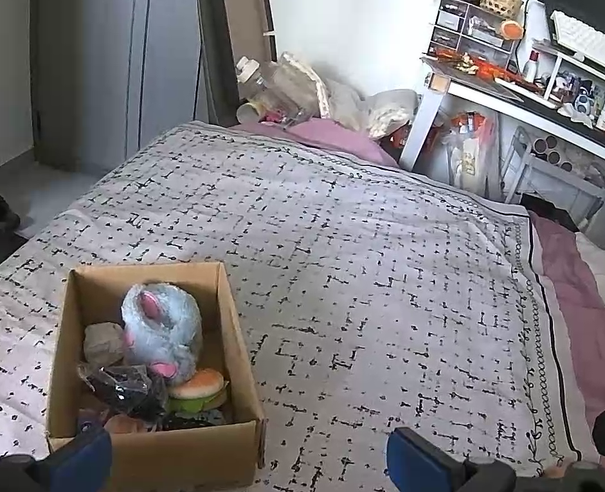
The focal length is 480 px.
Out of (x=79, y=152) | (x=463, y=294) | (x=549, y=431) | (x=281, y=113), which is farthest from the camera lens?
(x=79, y=152)

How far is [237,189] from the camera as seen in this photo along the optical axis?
0.79 m

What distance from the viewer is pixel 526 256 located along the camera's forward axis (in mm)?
819

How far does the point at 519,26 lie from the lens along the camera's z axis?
1054mm

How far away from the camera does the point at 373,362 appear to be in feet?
1.64

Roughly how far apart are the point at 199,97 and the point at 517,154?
1023 millimetres

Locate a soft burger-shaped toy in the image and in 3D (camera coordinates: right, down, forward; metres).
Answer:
[197, 389], at (-0.089, 0.121, 0.389)

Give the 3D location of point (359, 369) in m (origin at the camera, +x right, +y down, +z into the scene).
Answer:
(0.061, 0.127, 0.487)

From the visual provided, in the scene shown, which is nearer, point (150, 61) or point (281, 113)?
point (281, 113)

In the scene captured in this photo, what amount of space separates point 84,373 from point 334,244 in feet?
1.37

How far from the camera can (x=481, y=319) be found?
0.61m

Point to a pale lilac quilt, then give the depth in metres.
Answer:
(352, 289), 0.601 metres

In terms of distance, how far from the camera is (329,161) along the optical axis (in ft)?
3.08

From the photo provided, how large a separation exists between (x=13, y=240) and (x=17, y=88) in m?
0.69

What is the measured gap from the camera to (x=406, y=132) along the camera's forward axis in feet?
3.78

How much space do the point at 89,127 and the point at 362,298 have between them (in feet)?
4.78

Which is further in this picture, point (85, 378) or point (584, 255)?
point (584, 255)

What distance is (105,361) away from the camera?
0.42m

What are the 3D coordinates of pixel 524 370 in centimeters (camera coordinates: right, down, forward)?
(28.5, 14.6, 54.5)
